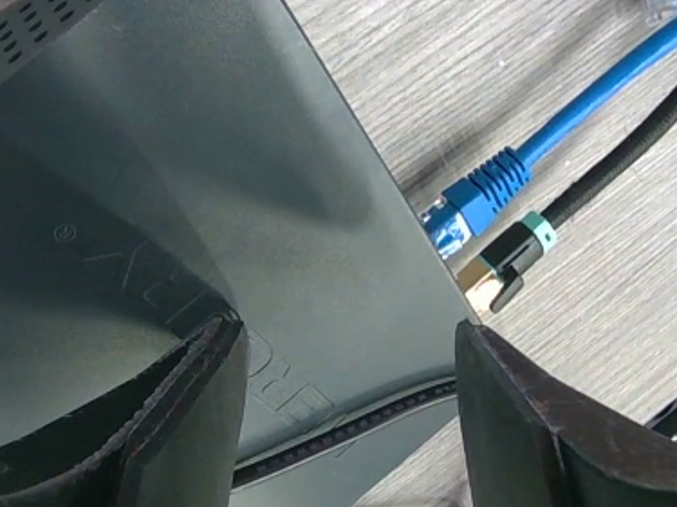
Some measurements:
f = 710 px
Q1. With respect to the gripper, is the switch located at 109,222 located on the left or on the right?
A1. left

Q2. Give the depth of the switch located at 109,222 relative to the camera.
A2. 12.3 cm

